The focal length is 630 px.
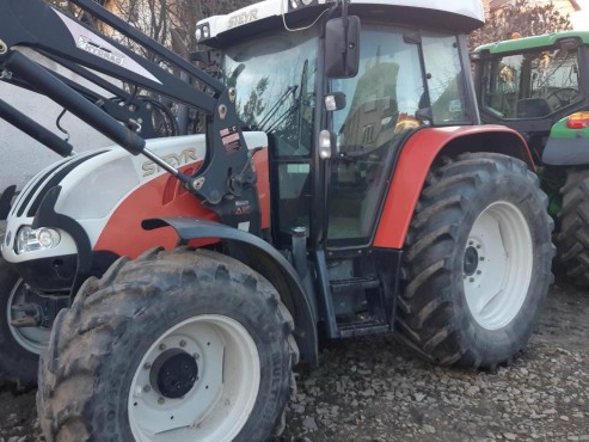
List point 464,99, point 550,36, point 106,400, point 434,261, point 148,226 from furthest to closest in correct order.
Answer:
point 550,36, point 464,99, point 434,261, point 148,226, point 106,400

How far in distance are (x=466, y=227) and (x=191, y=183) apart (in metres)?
1.49

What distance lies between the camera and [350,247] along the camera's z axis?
3384 millimetres

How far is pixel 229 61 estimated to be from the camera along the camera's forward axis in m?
3.68

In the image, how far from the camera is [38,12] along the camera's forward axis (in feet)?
7.81

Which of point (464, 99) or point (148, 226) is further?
point (464, 99)

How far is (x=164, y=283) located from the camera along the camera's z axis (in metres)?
2.30

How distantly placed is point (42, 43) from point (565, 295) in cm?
429

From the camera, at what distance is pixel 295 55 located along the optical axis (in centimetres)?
329

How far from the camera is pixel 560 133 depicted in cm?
496

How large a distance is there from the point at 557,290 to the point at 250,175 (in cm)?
323

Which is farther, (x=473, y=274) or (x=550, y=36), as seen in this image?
(x=550, y=36)

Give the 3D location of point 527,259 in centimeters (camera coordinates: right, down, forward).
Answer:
(142, 24, 390)

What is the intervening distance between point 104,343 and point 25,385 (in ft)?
4.97

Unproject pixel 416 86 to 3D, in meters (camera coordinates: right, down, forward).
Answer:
(0.69, -0.76, 3.58)

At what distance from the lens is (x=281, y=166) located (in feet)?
11.1

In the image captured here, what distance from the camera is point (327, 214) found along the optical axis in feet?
10.9

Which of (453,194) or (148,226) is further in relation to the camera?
(453,194)

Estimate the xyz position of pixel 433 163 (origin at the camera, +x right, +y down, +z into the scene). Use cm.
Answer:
(78, -33, 359)

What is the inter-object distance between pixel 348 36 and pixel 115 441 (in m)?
1.88

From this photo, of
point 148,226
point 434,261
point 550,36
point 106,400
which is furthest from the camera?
point 550,36

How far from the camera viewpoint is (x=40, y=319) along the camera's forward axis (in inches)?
120

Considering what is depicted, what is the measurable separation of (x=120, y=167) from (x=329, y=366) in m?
1.70
